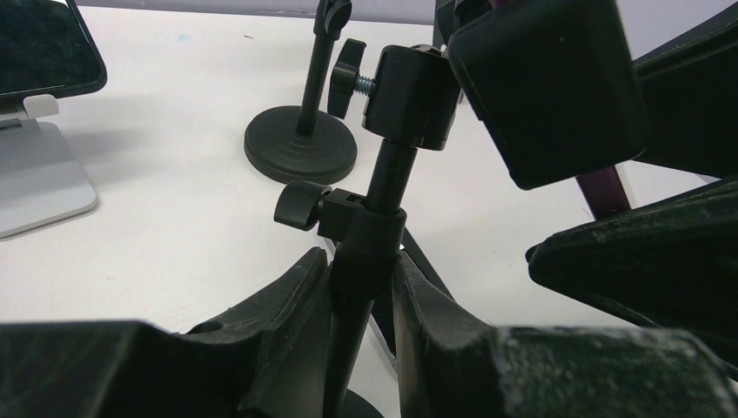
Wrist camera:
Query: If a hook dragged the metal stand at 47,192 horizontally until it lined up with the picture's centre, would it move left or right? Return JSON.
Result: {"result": "right"}
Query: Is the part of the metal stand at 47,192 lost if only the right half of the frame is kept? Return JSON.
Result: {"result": "yes"}
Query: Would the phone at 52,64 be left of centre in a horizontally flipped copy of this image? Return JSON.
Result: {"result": "no"}
